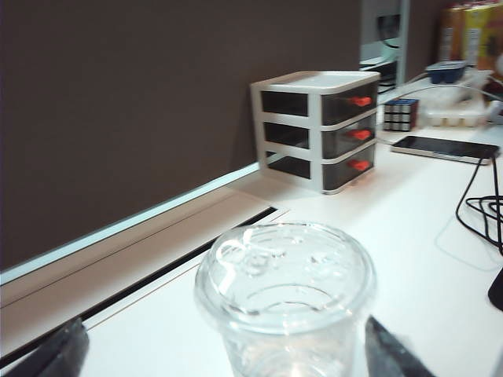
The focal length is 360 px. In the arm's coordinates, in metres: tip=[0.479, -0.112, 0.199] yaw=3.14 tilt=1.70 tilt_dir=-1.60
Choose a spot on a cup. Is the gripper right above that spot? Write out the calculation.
Cup: pixel (254, 279)
Spot straight below the gripper: below the image
Gap right in the image ≈ 0.000 m
Gap up in the image ≈ 0.082 m
Image right, in the arm's axes = (cos(yaw), sin(yaw)) = (cos(3.14), sin(3.14)) = (-1.000, 0.002)
Image up, in the arm's axes = (-sin(yaw), cos(yaw)) = (-0.002, -1.000)
Move = gap right * image right + gap up * image up = 0.000 * (-1.000, 0.002) + 0.082 * (-0.002, -1.000) = (0.000, -0.082) m
Goal = tip + move = (0.479, -0.112) + (0.000, -0.082) = (0.479, -0.194) m
Length of the move = sqrt(0.000^2 + (-0.082)^2) = 0.082 m
Lined up (within 0.02 m)? 0.082 >= 0.02, so no
